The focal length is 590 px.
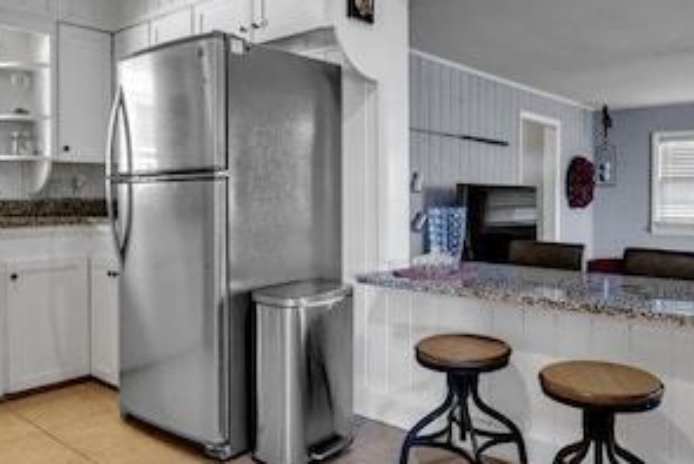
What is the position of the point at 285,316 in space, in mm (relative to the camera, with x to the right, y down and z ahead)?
(-237, 336, 2477)

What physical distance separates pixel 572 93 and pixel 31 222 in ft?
16.3

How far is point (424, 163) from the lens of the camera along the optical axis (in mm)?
4503

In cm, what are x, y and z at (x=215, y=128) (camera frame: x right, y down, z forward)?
(-54, -44, 251)

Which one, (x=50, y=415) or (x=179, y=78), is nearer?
(x=179, y=78)

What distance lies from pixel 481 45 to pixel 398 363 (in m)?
2.51

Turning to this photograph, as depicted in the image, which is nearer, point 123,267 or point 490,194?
point 123,267

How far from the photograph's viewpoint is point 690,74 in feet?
15.8

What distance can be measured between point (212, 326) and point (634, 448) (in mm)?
1735

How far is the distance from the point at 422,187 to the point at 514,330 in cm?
205

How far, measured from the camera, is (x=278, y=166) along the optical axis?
8.91ft

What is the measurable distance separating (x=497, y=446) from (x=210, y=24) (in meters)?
2.55

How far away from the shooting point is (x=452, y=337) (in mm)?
2443

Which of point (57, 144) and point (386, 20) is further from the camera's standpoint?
point (57, 144)

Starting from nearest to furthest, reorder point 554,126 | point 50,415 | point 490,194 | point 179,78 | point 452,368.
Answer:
point 452,368 → point 179,78 → point 50,415 → point 490,194 → point 554,126

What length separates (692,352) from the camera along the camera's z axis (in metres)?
2.08

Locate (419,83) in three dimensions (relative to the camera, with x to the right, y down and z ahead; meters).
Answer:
(0.58, -1.14, 4.45)

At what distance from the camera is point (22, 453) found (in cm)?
281

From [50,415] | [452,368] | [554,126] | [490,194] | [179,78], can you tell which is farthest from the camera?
[554,126]

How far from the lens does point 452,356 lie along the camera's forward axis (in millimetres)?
2236

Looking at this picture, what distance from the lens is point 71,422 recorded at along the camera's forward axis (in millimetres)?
3140

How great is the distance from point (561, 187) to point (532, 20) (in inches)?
121

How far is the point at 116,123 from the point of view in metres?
2.91
